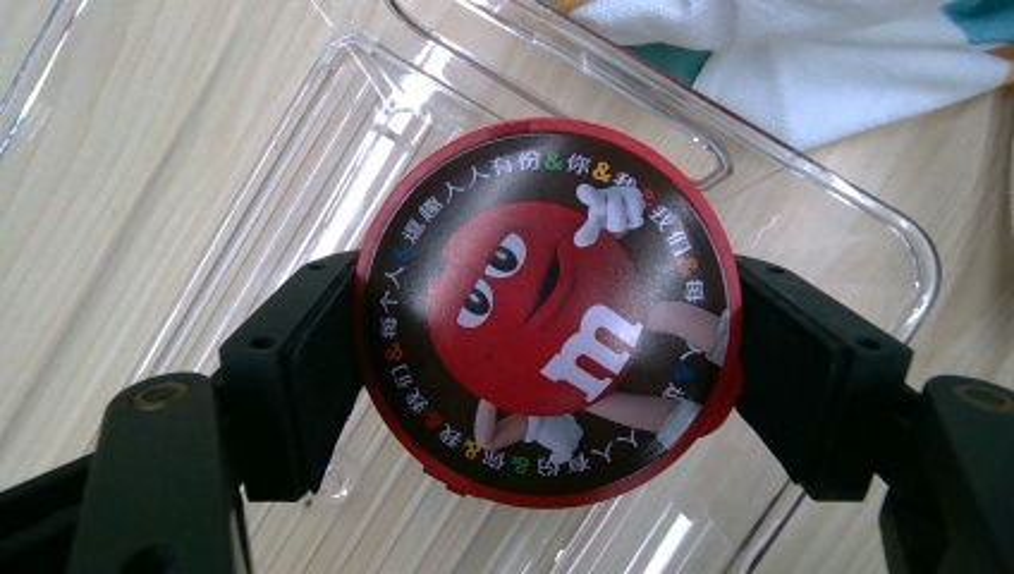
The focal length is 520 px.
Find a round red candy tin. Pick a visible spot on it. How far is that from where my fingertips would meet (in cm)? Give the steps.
Where the fingertips would meet: pixel (553, 296), depth ≈ 11.2 cm
Round red candy tin: pixel (546, 283), depth ≈ 7.7 cm
Ahead = object depth − fingertip depth = 7.7 − 11.2 = -3.5 cm
Right of the fingertips ≈ -0.4 cm
Down from the fingertips ≈ -0.2 cm
Straight-line distance = √(ahead² + right² + down²) = √((-3.5)² + (-0.4)² + (-0.2)²) = 3.5 cm
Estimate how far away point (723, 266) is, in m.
0.077
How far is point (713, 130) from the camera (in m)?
0.161
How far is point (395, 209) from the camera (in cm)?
8.1
